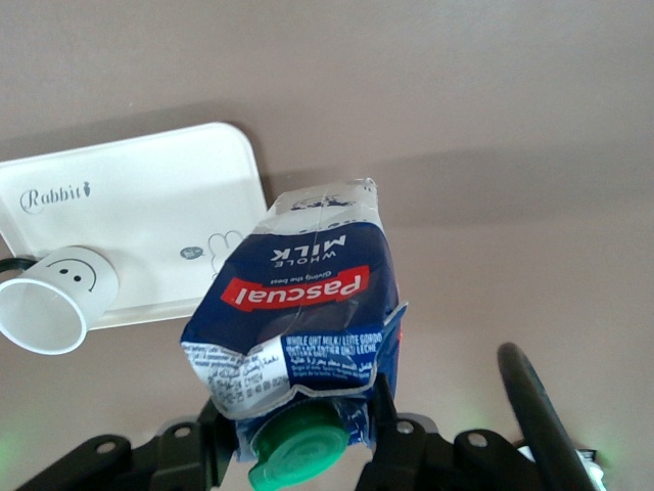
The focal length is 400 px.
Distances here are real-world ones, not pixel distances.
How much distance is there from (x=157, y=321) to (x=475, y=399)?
1.504 ft

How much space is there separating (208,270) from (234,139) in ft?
0.530

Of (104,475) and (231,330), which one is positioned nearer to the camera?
(104,475)

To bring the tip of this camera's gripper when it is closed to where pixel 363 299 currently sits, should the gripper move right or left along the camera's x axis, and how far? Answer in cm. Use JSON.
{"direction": "right", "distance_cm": 2.2}

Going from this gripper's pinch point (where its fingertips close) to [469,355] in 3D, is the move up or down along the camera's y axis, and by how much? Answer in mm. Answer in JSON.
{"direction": "down", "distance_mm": 87}

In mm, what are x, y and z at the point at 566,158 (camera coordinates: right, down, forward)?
(252, -95, 418)

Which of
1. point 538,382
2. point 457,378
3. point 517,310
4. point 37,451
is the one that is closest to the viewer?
point 538,382

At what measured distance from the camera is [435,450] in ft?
0.360

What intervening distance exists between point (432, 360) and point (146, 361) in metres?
0.395

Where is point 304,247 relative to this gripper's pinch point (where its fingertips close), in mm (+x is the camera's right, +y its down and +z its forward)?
(-1, -60, 15)

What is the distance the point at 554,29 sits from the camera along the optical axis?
36.5cm

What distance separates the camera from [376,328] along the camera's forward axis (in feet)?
0.402

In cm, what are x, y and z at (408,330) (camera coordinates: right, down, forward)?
(10.3, 11.0, 51.8)

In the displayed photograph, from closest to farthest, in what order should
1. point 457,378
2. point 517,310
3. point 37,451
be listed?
point 517,310
point 457,378
point 37,451

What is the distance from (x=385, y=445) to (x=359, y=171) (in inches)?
13.66

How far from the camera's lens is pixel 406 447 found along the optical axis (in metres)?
0.105

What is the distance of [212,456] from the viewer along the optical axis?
0.390 feet

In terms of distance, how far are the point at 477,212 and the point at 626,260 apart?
20.0cm

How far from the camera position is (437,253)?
46.8 cm

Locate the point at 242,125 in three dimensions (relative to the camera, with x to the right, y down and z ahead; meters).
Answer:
(-0.089, -0.125, 0.405)

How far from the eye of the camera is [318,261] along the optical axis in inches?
6.53

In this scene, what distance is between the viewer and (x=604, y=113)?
39.7cm

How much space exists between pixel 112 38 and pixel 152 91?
5.6cm

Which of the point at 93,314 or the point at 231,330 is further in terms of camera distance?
the point at 93,314

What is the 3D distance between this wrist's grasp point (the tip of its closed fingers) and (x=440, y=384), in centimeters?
45.0

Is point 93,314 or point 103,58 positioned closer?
point 103,58

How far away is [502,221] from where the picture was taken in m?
0.450
